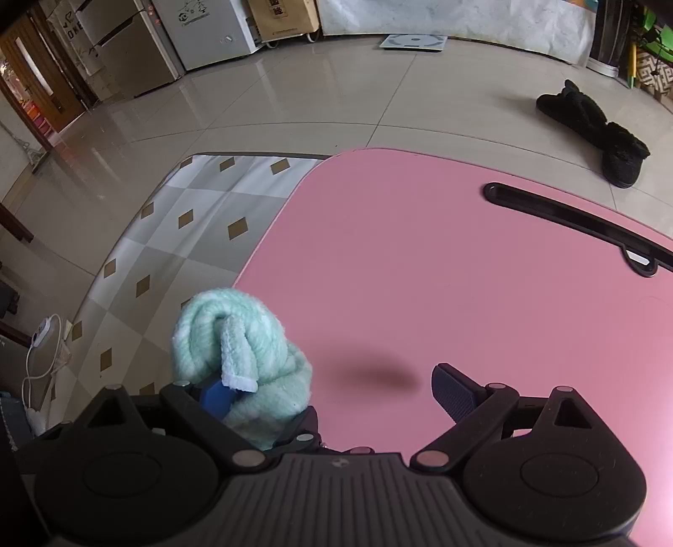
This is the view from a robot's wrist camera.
Less than 10 cm from the camera: is that where the spot at 297,337 is?
No

Camera-wise, the spot at 319,206 or the spot at 186,368, which is closer?
spot at 186,368

Say the depth of the spot at 486,413. [cm] Leave out the unit.
7.3

How far away does the spot at 257,282 sit from the point where this was shot? [cm] Leave out the unit.
21.6

Give me the depth of the spot at 226,268. [cm] Leave out the unit.
56.3

How far does the spot at 600,316 lie from the point of view of this shot? [cm] Leave out the unit.
15.2

dist the spot at 486,413 to the spot at 319,206? [cm] Leave out the unit.
20.0

Please estimate how far the spot at 600,316 lies from the spot at 186,368. [cm] Leave out the unit.
23.5

